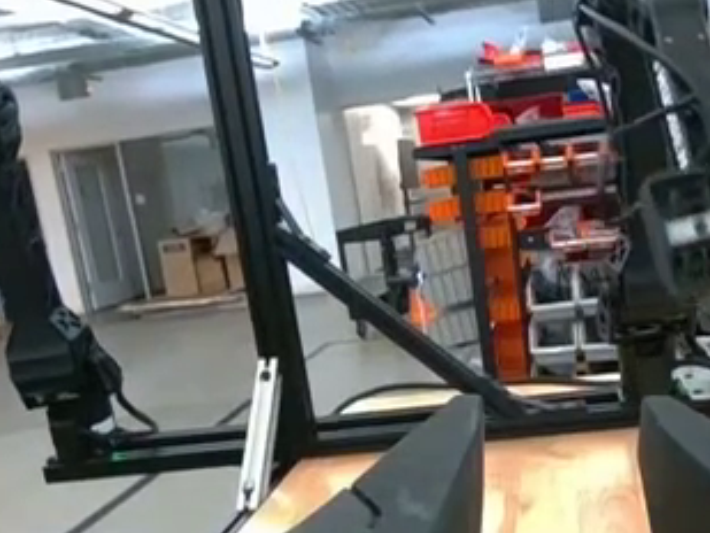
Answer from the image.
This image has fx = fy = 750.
Now determine: the surface at (51, 49) or the surface at (274, 348), which is farther from the camera?
Answer: In this photo, of the surface at (51, 49) and the surface at (274, 348), the more distant one is the surface at (51, 49).
Please tell me the depth of the surface at (249, 279) as seen from the camera. Round it.
Answer: The camera sees the surface at (249, 279) at a depth of 0.7 metres.
What's the z-distance of the surface at (554, 228) from the camera? Round it.
Answer: From where the picture was taken, the surface at (554, 228) is about 2.6 metres away.
is the camera less than 6 metres away from the surface at (492, 120)
(yes/no)
Answer: yes
depth check: the surface at (21, 302) beyond the surface at (332, 76)? (yes/no)
Answer: no
How much is the distance from the surface at (332, 76) to the surface at (21, 302)? Round it.
Answer: A straight line from the surface at (332, 76) to the surface at (21, 302) would be 4.9 metres long.
dist the surface at (51, 49) to the surface at (554, 228)? Round it.
Answer: Taking depth into account, the surface at (51, 49) and the surface at (554, 228) are 4.5 metres apart.
